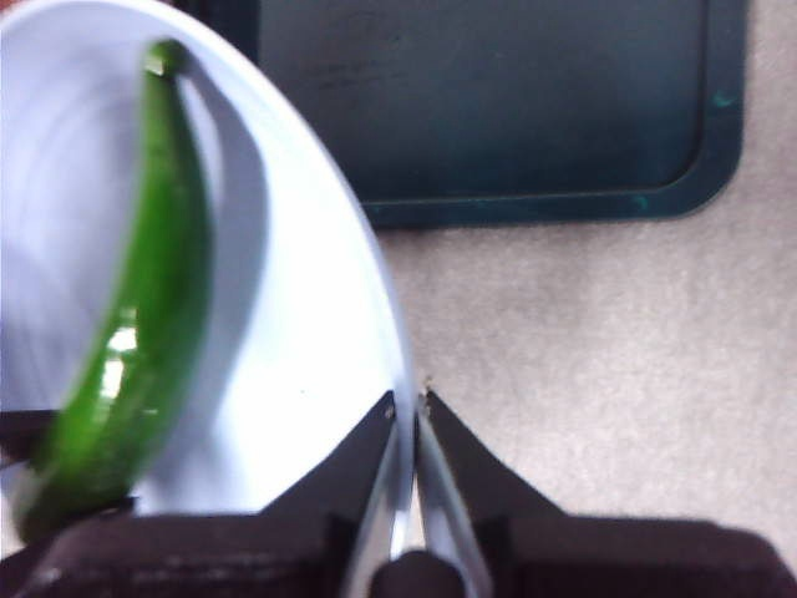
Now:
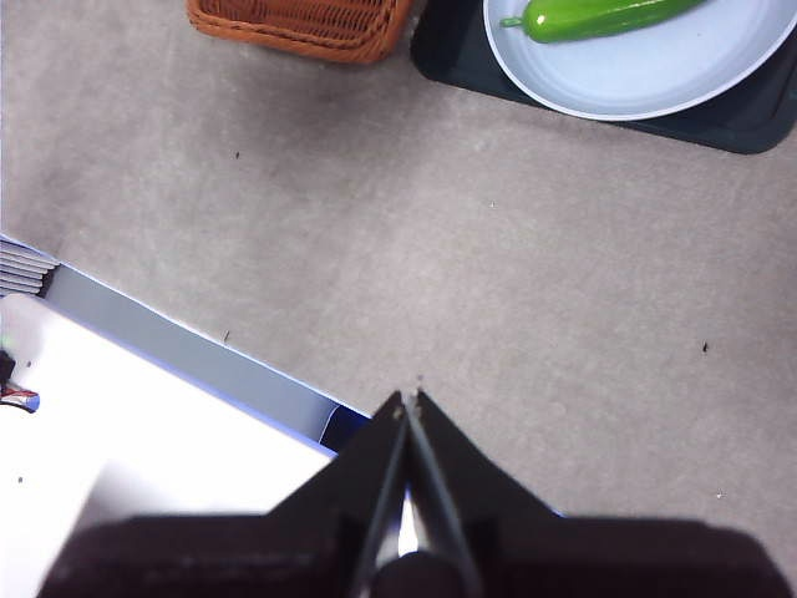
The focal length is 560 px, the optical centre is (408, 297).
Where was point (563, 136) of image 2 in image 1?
[403, 264]
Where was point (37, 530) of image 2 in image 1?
out of view
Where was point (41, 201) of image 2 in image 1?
out of view
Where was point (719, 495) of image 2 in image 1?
out of view
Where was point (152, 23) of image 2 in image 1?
out of view
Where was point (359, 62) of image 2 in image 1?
hidden
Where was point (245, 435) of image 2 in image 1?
out of view
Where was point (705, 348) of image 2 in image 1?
hidden
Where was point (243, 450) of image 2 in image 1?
out of view
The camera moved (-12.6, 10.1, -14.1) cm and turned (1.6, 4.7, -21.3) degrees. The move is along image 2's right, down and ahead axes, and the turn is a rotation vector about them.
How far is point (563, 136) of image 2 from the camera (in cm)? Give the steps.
In image 1: (403, 264)
Lens distortion: small
With the camera's turn undone = (403, 264) rotated by (-1.6, -4.7, 21.3) degrees = (368, 271)
Disparity in x = 368 − 563 = -195 px
Pixels from centre = 368 − 408 = -40 px
Depth = (focal length × move right − pixels from centre × move ahead) / disparity = (560 × (-12.6) − (-40) × (-14.1)) / (-195) = (-7056 − 564) / (-195) = -7620 / (-195) = 39.1 cm
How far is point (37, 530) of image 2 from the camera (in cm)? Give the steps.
In image 1: out of view, so can't triangulate
Estimated depth ≈ 49.1 cm
